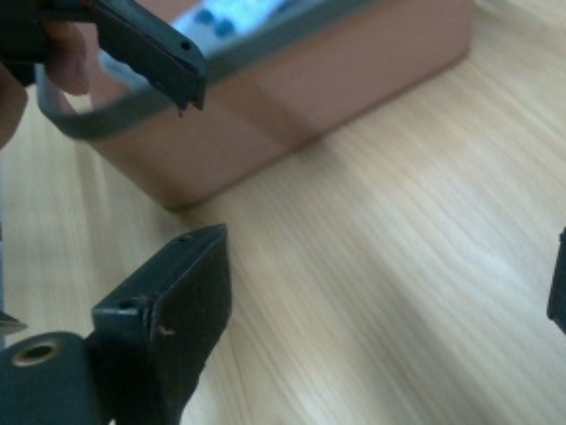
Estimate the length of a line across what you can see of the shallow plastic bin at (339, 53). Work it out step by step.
True size: about 23.5 cm
Edges: (93, 144), (466, 49)
Apparent size = sqrt((466 - 93)^2 + (144 - 49)^2) = 385 px
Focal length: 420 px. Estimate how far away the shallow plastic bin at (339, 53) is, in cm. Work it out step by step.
Distance from the camera = focal length * true size / apparent size = 420 * 23.5 / 385 = 25.6 cm
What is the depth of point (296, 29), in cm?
21.1
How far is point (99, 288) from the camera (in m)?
0.251
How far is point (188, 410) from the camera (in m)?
0.200
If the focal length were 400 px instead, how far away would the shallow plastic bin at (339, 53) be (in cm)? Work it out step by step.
Distance from the camera = focal length * true size / apparent size = 400 * 23.5 / 385 = 24.4 cm
